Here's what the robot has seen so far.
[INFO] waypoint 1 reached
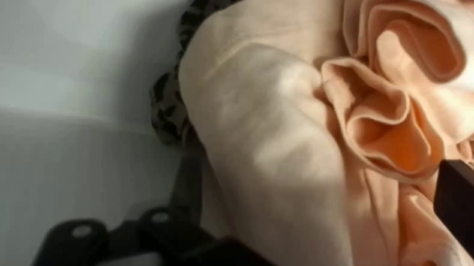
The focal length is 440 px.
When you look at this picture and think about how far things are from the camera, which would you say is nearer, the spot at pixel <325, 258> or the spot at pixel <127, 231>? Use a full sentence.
Comparing the spot at pixel <325, 258> and the spot at pixel <127, 231>, the smaller distance from the camera belongs to the spot at pixel <127, 231>.
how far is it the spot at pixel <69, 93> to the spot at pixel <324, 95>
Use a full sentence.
A straight line from the spot at pixel <69, 93> to the spot at pixel <324, 95> would be 0.123 metres long.
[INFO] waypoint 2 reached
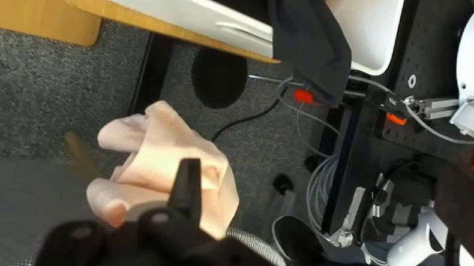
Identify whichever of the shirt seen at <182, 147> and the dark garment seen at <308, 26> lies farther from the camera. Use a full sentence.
Between the dark garment seen at <308, 26> and the shirt seen at <182, 147>, the one that lies farther from the camera is the dark garment.
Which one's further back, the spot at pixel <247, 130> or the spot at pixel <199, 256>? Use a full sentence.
Of the spot at pixel <247, 130> and the spot at pixel <199, 256>, the one with the larger depth is the spot at pixel <247, 130>.
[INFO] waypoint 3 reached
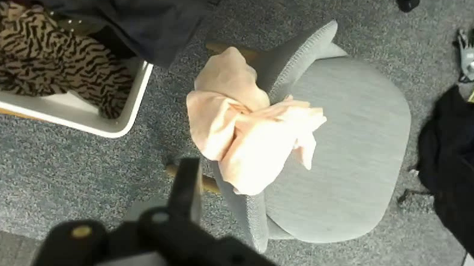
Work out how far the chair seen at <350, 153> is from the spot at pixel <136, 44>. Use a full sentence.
As the crow flies, the chair seen at <350, 153> to the spot at pixel <136, 44> is 0.662 metres.
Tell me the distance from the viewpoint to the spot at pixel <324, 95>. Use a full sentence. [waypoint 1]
Relative to the camera, the spot at pixel <324, 95> sits at a depth of 0.161 metres.
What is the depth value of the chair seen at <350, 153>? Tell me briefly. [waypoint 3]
The chair seen at <350, 153> sits 1.064 metres from the camera.
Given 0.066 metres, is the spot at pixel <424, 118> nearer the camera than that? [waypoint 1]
no
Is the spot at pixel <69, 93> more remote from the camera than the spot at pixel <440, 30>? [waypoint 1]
yes
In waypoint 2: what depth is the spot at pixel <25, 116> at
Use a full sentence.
The spot at pixel <25, 116> has a depth from the camera of 0.982 metres.
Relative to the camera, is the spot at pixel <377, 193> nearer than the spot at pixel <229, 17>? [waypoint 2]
no
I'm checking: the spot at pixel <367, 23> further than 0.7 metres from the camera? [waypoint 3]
yes
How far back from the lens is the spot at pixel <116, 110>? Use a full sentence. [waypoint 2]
The camera sees the spot at pixel <116, 110> at a depth of 1.117 metres.
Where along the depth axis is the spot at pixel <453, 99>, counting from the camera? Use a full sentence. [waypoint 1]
The estimated depth of the spot at pixel <453, 99> from the camera is 0.164 metres.
